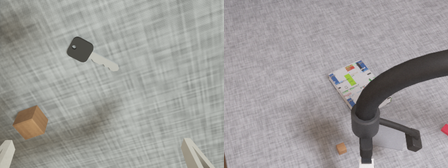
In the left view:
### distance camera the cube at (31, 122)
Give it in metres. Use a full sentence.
From the viewpoint of this photo, the cube at (31, 122) is 0.203 m away.

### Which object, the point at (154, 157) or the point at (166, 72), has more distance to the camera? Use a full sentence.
Of the pair the point at (154, 157) and the point at (166, 72), the one farther out is the point at (154, 157).

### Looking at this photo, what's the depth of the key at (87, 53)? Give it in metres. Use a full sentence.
Relative to the camera, the key at (87, 53) sits at a depth of 0.187 m.

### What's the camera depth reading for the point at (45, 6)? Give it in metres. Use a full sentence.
Along the camera's viewing axis, the point at (45, 6) is 0.166 m out.

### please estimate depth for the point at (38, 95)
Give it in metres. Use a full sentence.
The distance from the camera to the point at (38, 95) comes out to 0.213 m.

